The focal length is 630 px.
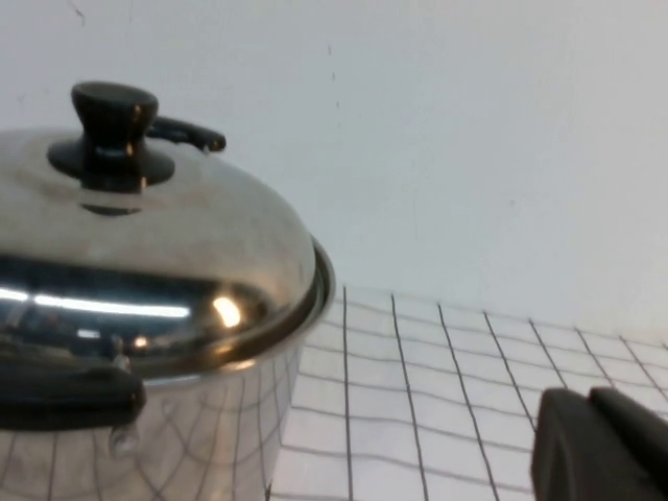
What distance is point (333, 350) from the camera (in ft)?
1.648

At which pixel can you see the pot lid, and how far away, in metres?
[137, 240], 0.250 metres

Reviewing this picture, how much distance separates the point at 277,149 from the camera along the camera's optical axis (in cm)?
53.3

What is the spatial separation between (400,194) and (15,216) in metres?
0.361

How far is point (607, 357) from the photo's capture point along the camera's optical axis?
597mm

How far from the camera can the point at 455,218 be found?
22.22 inches

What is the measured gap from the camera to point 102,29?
48.8 centimetres

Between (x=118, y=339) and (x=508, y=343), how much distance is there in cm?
42.9

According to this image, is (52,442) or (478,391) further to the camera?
(478,391)

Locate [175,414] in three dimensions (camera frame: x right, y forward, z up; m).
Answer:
(-0.056, 0.227, -0.054)

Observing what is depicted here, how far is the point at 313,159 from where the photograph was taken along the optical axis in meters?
0.538

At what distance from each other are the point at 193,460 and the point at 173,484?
0.50 inches

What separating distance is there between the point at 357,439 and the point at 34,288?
248 mm

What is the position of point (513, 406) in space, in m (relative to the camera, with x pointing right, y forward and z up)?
(0.139, 0.488, -0.109)

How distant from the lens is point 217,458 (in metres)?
0.261

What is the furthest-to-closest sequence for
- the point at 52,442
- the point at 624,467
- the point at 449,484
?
the point at 449,484 > the point at 52,442 > the point at 624,467

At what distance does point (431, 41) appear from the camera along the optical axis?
48.7 cm

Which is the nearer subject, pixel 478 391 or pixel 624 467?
pixel 624 467
